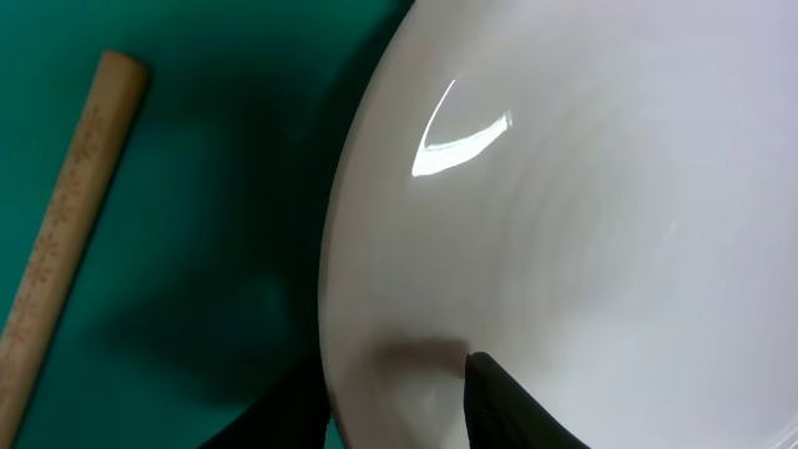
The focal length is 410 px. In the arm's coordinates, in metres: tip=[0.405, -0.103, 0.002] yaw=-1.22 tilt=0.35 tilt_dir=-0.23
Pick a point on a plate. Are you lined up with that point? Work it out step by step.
Plate: pixel (561, 236)
Going straight down, the gripper lands at: (396, 368)
Offset right in the picture ≈ 0.037 m
Offset up in the picture ≈ 0.031 m
Picture right, in the arm's axes = (cos(yaw), sin(yaw)) = (cos(-1.22), sin(-1.22)) = (0.344, -0.939)
Picture up, in the arm's axes = (-sin(yaw), cos(yaw)) = (0.939, 0.344)
Move = offset right × picture right + offset up × picture up = 0.037 × (0.344, -0.939) + 0.031 × (0.939, 0.344) = (0.042, -0.024) m
New position = tip + move = (0.405, -0.103) + (0.042, -0.024) = (0.447, -0.127) m
Distance to move = √(0.042² + (-0.024)²) = 0.048 m
Lined up (within 0.02 m)? 0.048 ≥ 0.02, so no
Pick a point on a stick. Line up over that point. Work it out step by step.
Stick: pixel (120, 76)
Going straight down, the gripper lands at: (396, 368)
Offset right in the picture ≈ -0.054 m
Offset up in the picture ≈ 0.063 m
Picture right, in the arm's axes = (cos(yaw), sin(yaw)) = (cos(-1.22), sin(-1.22)) = (0.344, -0.939)
Picture up, in the arm's axes = (-sin(yaw), cos(yaw)) = (0.939, 0.344)
Move = offset right × picture right + offset up × picture up = -0.054 × (0.344, -0.939) + 0.063 × (0.939, 0.344) = (0.041, 0.072) m
New position = tip + move = (0.405, -0.103) + (0.041, 0.072) = (0.446, -0.031) m
Distance to move = √(0.041² + 0.072²) = 0.083 m
Lined up before the move (within 0.02 m)? 0.083 ≥ 0.02, so no
